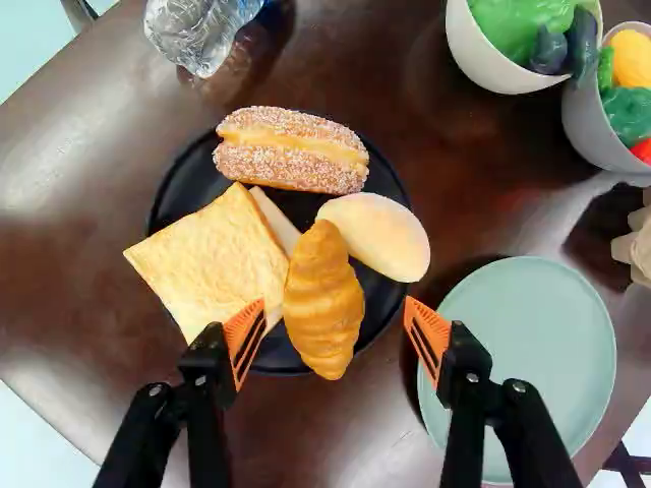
Operator: How long is the sugared bun from one end to the other in metres? Number only.
Robot: 0.128
Operator: For a 0.03 m opening, is the smooth roll narrow enough?
Robot: no
Operator: between the white bowl seen at (x=470, y=52) and the green plate which is further from camera
Robot: green plate
Operator: Where along the depth axis is the sugared bun, counting from the camera in metres? Number only.
Robot: 0.195
Operator: 0.09 m: is the sugared bun wider than that?
Robot: no
Operator: I need to know which is nearer the camera, the croissant or the gray bowl seen at (x=585, y=133).
Robot: croissant
